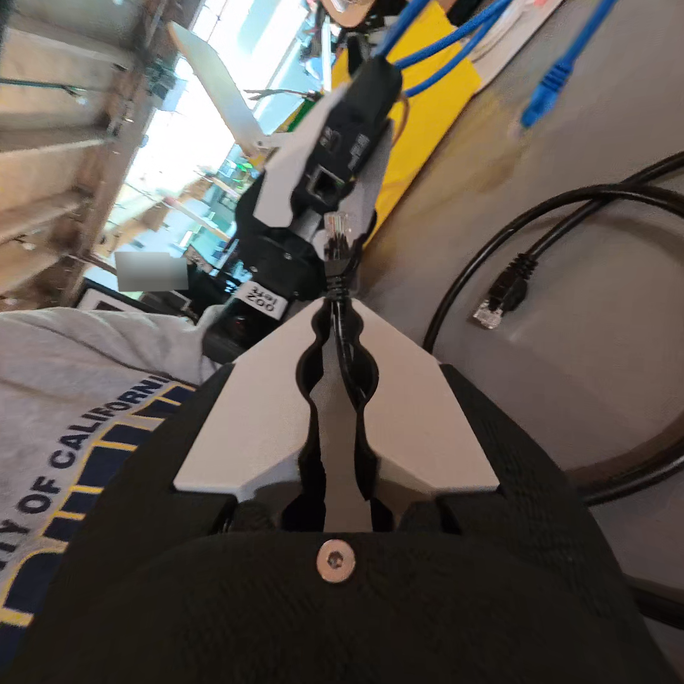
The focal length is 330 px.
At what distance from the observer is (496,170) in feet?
0.850

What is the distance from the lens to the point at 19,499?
0.283 metres

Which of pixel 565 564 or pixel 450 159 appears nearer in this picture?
pixel 565 564

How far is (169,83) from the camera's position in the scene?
15.458 ft

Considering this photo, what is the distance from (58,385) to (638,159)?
0.503m

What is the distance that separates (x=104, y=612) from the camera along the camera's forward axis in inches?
1.82

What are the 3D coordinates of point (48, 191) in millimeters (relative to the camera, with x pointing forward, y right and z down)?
(4834, -4375, -2271)

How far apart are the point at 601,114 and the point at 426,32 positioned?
223 mm

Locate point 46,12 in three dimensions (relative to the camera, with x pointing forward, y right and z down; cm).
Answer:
(320.5, -298.9, -334.2)

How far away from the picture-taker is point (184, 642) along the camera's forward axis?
44 mm

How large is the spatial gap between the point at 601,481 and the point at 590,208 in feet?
0.417

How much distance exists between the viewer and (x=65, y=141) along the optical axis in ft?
14.084

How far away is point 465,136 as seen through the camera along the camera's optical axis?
0.336m

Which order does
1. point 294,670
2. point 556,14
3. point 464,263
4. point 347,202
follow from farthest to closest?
point 556,14, point 464,263, point 347,202, point 294,670

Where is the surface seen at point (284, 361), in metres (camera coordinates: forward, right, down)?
(0.097, -0.017, 0.005)

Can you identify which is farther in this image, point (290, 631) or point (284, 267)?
point (284, 267)

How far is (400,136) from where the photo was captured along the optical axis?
0.347 metres

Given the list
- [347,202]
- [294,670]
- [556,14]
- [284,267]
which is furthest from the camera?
[556,14]

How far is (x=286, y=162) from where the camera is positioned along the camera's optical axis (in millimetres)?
184

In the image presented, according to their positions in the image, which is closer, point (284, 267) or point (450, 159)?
point (284, 267)

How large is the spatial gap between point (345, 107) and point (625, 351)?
0.146 metres

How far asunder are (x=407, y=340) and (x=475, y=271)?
0.393 feet

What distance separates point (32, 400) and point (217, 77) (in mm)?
733
